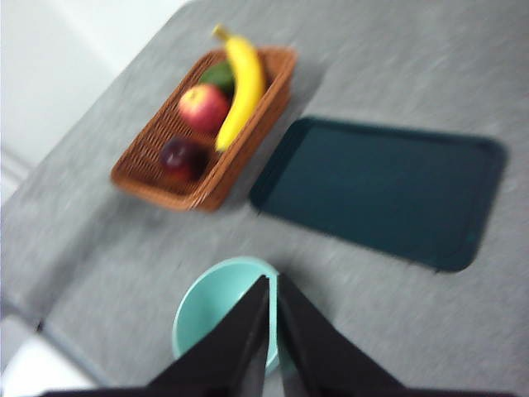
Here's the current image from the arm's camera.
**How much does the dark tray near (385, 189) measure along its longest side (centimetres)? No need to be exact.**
Approx. 27 cm.

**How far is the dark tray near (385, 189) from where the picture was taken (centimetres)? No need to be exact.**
Approx. 42 cm.

